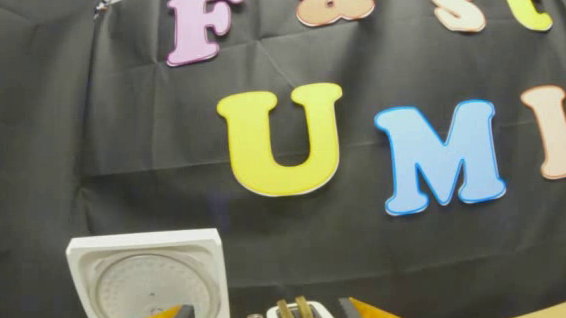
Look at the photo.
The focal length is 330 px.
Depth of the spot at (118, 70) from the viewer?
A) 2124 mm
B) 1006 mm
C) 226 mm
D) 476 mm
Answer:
B
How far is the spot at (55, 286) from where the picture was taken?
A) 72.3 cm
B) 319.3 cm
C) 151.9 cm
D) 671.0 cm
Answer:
A
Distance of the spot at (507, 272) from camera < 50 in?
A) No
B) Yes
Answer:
B
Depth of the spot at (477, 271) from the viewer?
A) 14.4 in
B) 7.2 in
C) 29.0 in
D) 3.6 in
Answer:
C
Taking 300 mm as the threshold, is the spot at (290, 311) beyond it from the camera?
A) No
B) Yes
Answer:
B
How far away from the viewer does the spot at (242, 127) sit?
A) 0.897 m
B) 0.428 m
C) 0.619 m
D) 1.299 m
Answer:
A
